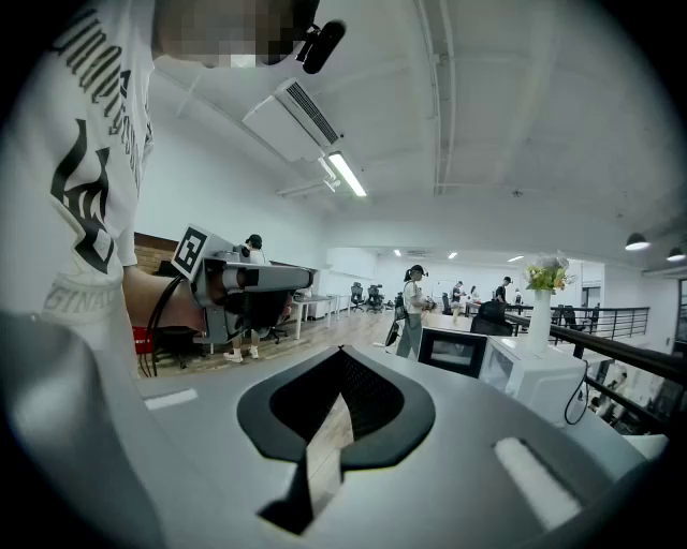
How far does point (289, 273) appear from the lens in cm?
18.3

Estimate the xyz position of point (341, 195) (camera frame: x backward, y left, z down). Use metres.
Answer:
(-3.755, 0.065, -1.825)

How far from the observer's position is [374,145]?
227.1 cm

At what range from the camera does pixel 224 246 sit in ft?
0.646

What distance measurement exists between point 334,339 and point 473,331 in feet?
8.101

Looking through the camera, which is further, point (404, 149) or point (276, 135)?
point (404, 149)

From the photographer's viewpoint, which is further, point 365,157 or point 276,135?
point 365,157

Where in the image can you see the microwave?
(542,381)

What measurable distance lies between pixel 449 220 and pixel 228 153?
445.6 centimetres

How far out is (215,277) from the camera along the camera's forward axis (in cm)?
16.2

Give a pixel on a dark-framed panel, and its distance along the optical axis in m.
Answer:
(453, 353), 0.705 m

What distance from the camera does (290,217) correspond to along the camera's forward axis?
3.344 meters

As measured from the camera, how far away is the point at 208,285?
6.15 inches

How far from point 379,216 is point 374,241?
2.199 feet

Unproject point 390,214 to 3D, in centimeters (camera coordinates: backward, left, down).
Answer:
(-381.4, -112.4, -136.9)

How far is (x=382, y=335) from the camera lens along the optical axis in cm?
354.9

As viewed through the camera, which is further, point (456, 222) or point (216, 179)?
point (456, 222)

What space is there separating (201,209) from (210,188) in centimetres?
36.1

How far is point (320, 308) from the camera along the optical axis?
451.1 centimetres
